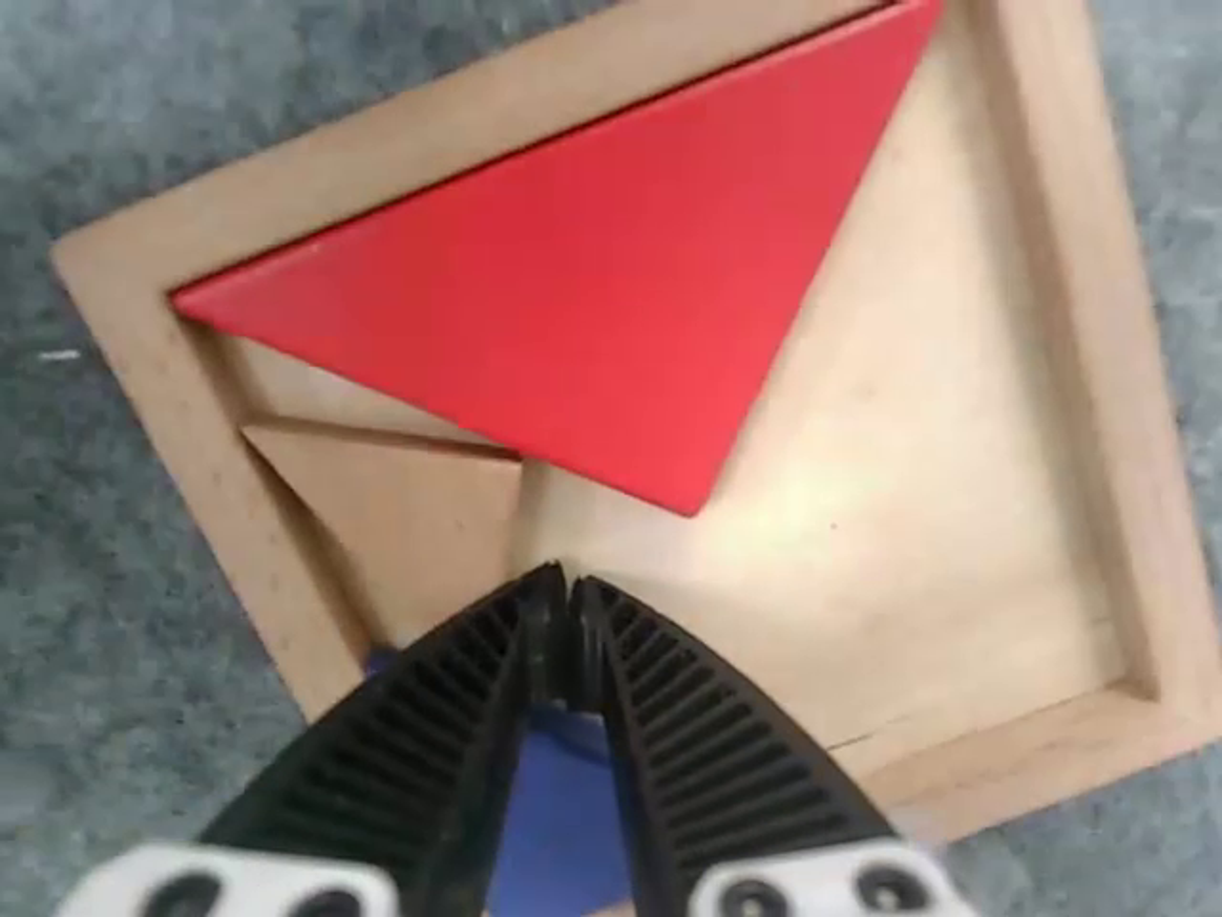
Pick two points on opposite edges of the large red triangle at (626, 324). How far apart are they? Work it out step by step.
Actual size ≈ 5.1 cm
Endpoints: (551, 137), (700, 506)
Apparent size = √((700 − 551)² + (506 − 137)²) = 398 px
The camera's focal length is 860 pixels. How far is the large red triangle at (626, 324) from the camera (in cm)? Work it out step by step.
Depth = focal length × actual size ÷ apparent size = 860 × 5.1 ÷ 398 = 11.0 cm
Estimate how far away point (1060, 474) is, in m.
0.13
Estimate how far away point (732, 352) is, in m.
0.11
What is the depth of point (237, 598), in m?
0.12
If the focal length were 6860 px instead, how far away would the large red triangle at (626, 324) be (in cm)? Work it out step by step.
Depth = focal length × actual size ÷ apparent size = 6860 × 5.1 ÷ 398 = 87.9 cm
